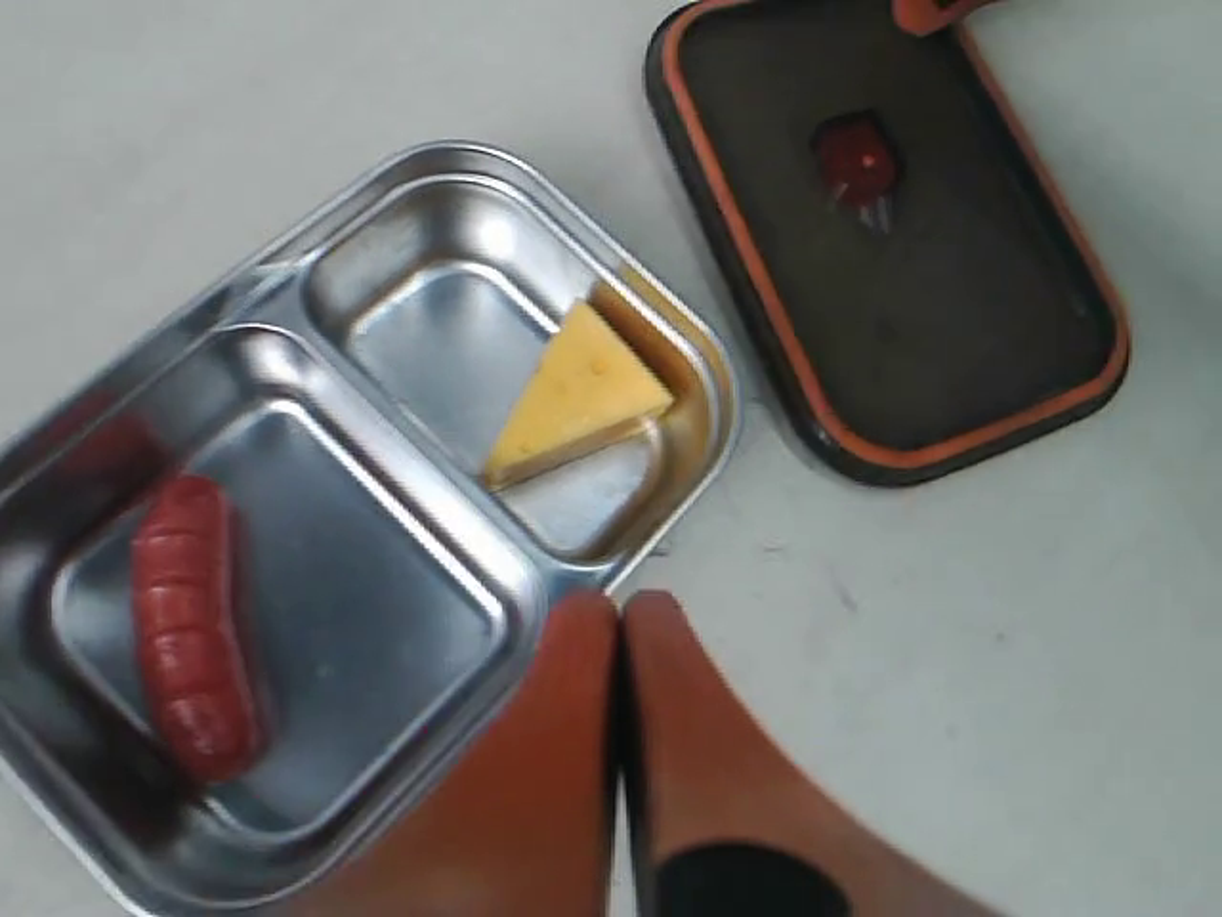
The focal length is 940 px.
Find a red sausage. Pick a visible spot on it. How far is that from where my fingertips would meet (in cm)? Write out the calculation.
Where the fingertips would meet: at (621, 666), depth: about 12.0 cm
Red sausage: at (188, 650), depth: about 28.3 cm
Forward = object depth - fingertip depth = 28.3 - 12.0 = 16.3 cm
Right of the fingertips: about -12.7 cm
Down from the fingertips: about 3.8 cm
Straight-line distance = sqrt(forward^2 + right^2 + down^2) = sqrt(16.3^2 + (-12.7)^2 + 3.8^2) = 21.0 cm
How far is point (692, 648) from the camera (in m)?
0.10
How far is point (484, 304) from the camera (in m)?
0.36
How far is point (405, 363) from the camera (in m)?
0.35
